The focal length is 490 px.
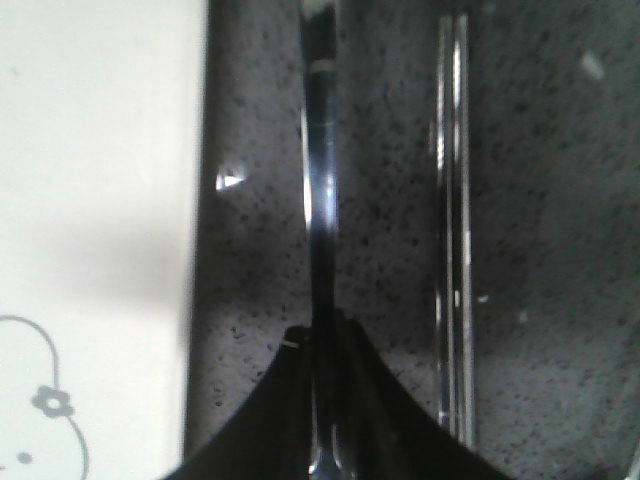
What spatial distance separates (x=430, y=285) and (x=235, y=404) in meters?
0.07

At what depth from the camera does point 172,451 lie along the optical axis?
0.494 feet

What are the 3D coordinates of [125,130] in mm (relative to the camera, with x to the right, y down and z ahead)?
(-48, -25, 124)

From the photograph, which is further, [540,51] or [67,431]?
[67,431]

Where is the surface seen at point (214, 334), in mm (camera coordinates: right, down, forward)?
(-30, 31, 145)

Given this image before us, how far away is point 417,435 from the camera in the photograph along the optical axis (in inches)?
2.78

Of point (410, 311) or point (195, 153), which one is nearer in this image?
point (195, 153)

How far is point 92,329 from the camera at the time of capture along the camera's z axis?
141mm

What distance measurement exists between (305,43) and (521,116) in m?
0.06

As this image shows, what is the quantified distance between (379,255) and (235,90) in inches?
2.32

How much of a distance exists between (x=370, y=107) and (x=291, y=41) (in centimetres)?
2.5

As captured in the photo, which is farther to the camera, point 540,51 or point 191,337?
point 191,337

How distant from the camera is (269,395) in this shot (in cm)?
8.3

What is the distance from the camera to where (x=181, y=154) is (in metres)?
0.13

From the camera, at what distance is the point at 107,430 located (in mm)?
151

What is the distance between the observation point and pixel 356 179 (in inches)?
5.21

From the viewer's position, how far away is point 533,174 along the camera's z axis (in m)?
0.13

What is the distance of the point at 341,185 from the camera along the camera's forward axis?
13.3 cm

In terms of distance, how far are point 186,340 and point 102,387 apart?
3.0cm

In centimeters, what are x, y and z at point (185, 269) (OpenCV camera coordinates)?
(-3.6, 1.1, 13.3)
